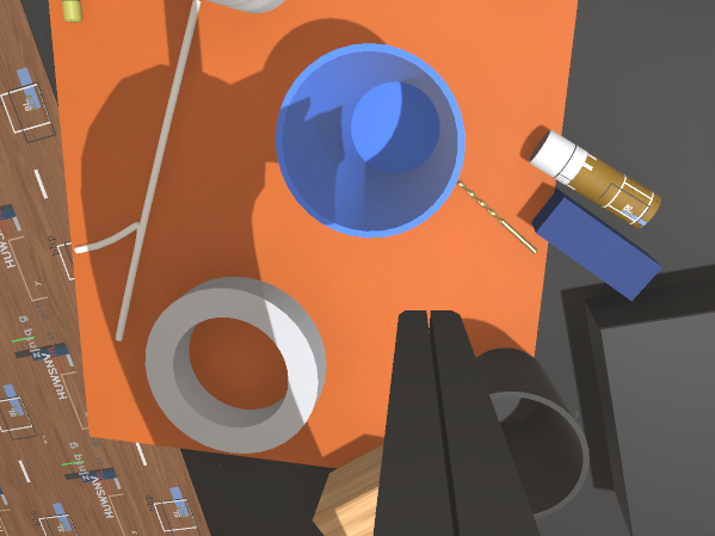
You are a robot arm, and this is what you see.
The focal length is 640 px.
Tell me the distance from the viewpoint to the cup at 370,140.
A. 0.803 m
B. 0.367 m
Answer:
B
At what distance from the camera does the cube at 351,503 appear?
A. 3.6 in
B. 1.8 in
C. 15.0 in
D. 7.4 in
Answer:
C
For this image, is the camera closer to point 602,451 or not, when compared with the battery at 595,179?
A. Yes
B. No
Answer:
B
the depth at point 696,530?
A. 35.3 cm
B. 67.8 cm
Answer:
A
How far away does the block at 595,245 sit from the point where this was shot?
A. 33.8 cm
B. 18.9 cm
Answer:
A
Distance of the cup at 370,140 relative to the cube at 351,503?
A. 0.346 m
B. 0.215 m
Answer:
B
